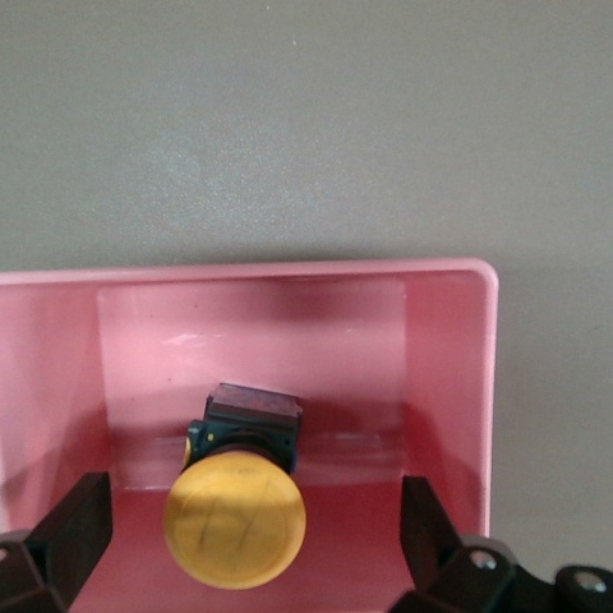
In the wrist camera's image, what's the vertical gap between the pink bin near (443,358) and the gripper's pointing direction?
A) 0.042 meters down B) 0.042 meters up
B
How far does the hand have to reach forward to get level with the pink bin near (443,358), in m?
0.010 meters
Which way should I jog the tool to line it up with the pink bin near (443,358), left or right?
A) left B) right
B
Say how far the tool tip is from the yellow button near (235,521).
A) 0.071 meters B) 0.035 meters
B
